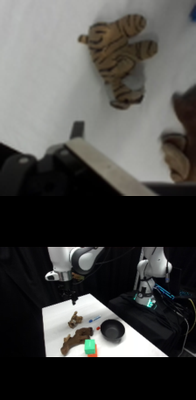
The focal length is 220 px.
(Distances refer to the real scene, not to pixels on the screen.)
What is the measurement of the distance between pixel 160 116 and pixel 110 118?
0.086 m

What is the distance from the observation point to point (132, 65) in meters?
0.332

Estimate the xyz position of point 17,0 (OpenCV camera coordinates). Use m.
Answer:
(-0.129, -0.155, 0.353)

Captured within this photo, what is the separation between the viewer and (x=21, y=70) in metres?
0.387

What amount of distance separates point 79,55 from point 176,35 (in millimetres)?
157

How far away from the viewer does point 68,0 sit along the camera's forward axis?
0.345m

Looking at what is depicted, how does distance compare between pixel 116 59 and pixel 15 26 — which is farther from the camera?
pixel 15 26

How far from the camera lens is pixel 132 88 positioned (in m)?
0.325

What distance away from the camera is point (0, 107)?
412 mm

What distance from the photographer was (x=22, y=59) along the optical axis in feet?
1.249

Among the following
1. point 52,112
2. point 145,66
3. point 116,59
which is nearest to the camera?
point 116,59

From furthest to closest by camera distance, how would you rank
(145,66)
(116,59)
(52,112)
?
1. (52,112)
2. (145,66)
3. (116,59)

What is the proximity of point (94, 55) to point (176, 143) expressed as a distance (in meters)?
0.202

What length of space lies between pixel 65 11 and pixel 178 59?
0.642 ft

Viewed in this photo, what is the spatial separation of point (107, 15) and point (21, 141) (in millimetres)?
283

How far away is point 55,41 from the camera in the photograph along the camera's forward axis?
0.365 metres

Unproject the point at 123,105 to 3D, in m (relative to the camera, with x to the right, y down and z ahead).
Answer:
(0.039, 0.011, 0.333)

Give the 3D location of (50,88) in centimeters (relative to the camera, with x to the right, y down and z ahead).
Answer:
(-8.4, -1.6, 39.1)

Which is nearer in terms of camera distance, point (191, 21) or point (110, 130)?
point (191, 21)

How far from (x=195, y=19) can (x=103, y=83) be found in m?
0.170

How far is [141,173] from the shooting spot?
420 millimetres

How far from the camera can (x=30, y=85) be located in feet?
1.289
